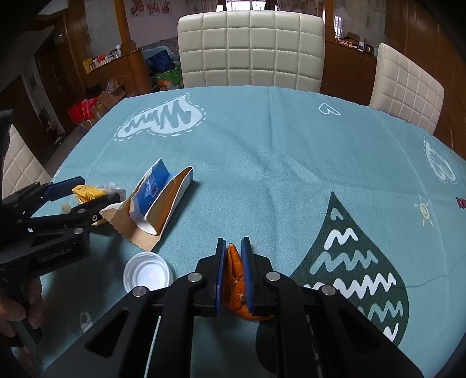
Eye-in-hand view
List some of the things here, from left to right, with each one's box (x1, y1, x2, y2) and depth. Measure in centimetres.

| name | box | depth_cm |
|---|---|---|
| brown cardboard box | [78, 118, 98, 131] | 160.7 |
| wooden cabinet | [86, 49, 153, 95] | 138.1 |
| brown cardboard box | [90, 102, 108, 120] | 150.4 |
| brown cardboard box | [98, 81, 126, 110] | 146.7 |
| torn cardboard box piece | [100, 159, 193, 251] | 14.0 |
| white plastic bottle cap | [123, 252, 173, 293] | 11.9 |
| green bag | [154, 67, 182, 91] | 192.3 |

